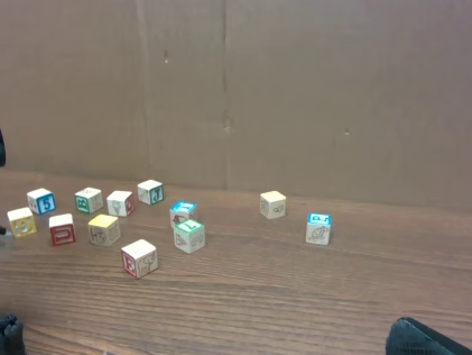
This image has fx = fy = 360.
In the picture, do the jaws of the gripper sit to the left or to the right of the red-marked white cube seen at column 62, row 220?
A. left
B. right
Answer:
B. right
Is the yellow cube seen at column 103, row 229 to be moved right or left in the image to line up with the gripper, which stays still?
A. right
B. left
Answer:
A. right
Would the fingertips stop short of being level with the yellow cube seen at column 103, row 229 if the gripper moved 0.6 m the way it points?
A. Yes
B. No
Answer:
B. No
